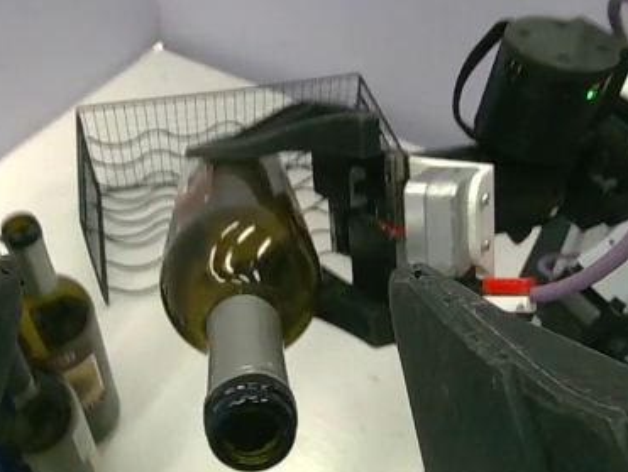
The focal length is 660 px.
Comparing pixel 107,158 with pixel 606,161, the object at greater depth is pixel 107,158.
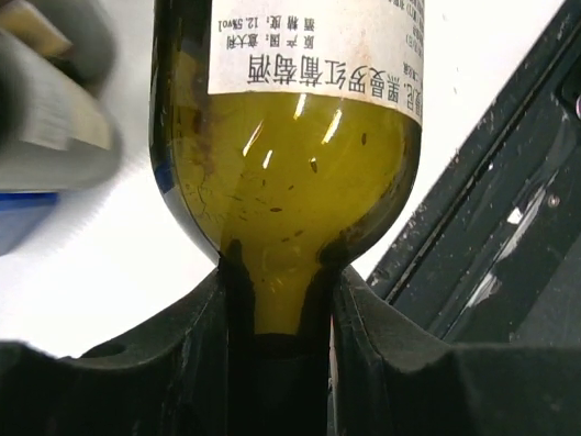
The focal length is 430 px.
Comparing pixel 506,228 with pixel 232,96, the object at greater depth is pixel 506,228.
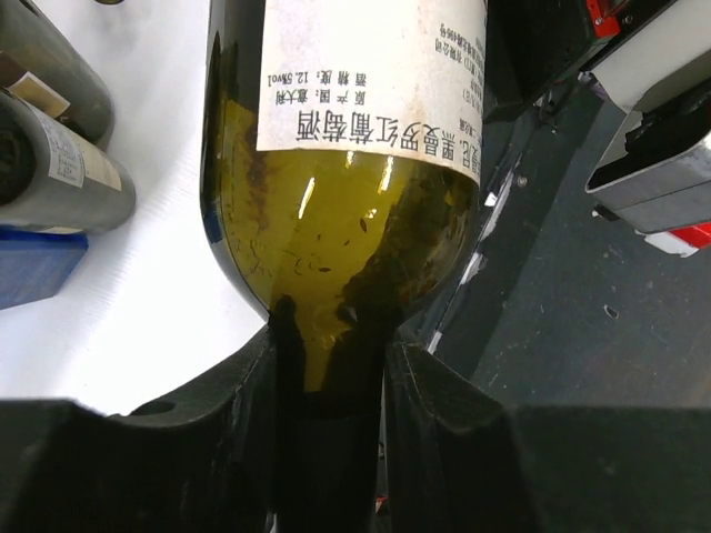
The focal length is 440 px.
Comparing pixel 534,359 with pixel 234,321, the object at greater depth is pixel 534,359.
